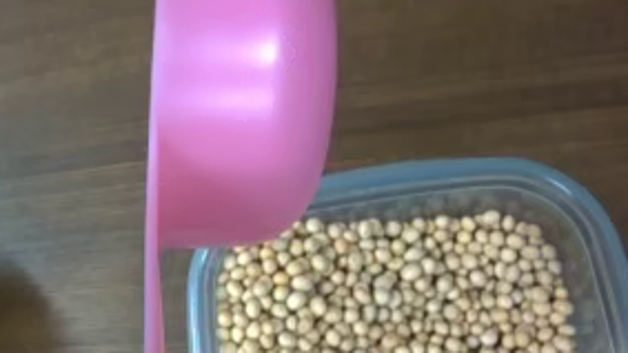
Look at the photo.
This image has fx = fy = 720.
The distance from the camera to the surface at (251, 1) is 9.8 centimeters.
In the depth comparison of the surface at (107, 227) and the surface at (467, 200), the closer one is the surface at (467, 200).
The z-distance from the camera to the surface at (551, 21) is 39.2 centimeters.
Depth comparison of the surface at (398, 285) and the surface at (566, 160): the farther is the surface at (566, 160).
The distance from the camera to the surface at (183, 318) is 34.9 centimeters.
